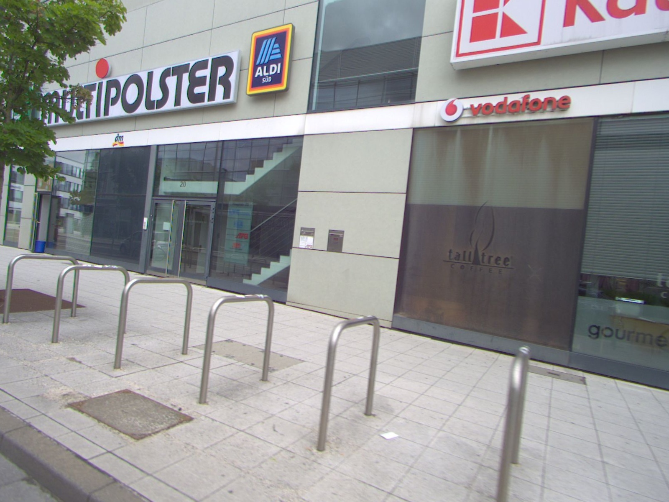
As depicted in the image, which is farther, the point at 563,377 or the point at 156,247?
the point at 156,247

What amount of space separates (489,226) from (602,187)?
1739mm

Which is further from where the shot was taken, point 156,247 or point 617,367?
point 156,247

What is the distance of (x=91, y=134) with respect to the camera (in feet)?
45.3

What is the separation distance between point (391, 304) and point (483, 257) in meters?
1.90

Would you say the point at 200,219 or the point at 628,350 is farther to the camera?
the point at 200,219

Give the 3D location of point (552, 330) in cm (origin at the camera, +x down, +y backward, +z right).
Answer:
(124, -680, 354)

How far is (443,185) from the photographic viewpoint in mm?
7788

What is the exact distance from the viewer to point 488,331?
7234 mm

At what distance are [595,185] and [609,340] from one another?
232 centimetres

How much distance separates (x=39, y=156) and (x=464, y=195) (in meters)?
7.03

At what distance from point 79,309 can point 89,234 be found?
941 cm

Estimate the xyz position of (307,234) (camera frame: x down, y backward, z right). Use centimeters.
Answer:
(-35, -919, -60)

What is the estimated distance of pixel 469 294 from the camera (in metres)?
7.46

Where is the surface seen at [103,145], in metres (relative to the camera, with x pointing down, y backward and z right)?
(-3.34, -13.39, -7.58)

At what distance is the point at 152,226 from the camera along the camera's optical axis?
1162 centimetres

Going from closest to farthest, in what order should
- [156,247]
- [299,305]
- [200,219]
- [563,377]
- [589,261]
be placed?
[563,377], [589,261], [299,305], [156,247], [200,219]

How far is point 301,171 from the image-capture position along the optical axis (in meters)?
11.1

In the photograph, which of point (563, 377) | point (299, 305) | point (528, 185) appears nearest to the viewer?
point (563, 377)

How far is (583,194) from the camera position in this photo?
671 centimetres

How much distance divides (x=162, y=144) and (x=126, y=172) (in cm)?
194

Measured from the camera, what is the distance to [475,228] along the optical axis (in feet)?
24.4

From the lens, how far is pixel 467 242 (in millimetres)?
7519
